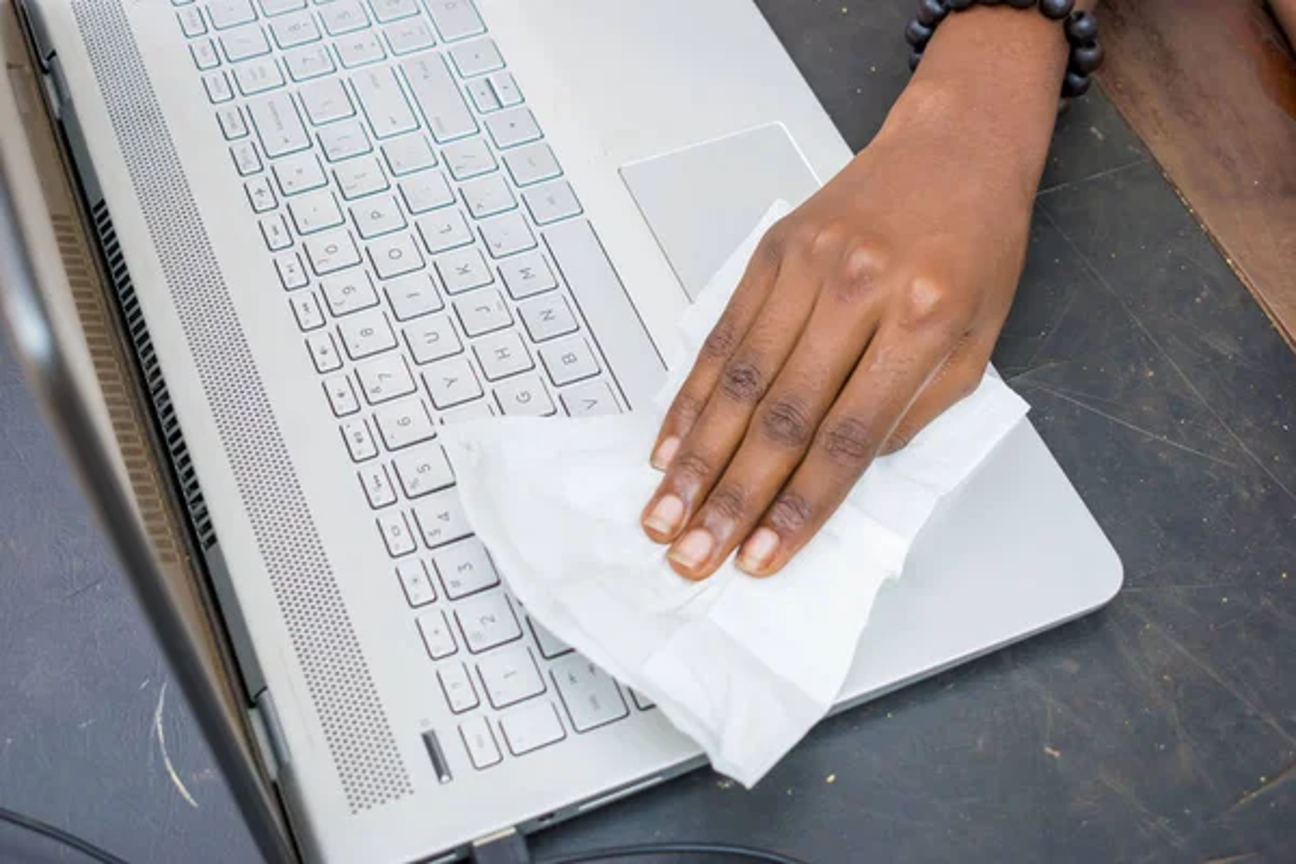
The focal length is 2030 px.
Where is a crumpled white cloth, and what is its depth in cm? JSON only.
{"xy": [724, 618], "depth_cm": 65.6}
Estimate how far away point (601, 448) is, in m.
0.693
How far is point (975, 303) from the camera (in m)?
0.725
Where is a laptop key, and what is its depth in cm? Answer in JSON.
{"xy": [439, 98], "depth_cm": 78.9}
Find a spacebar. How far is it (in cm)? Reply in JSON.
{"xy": [608, 309], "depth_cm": 74.2}
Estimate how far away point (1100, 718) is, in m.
0.707
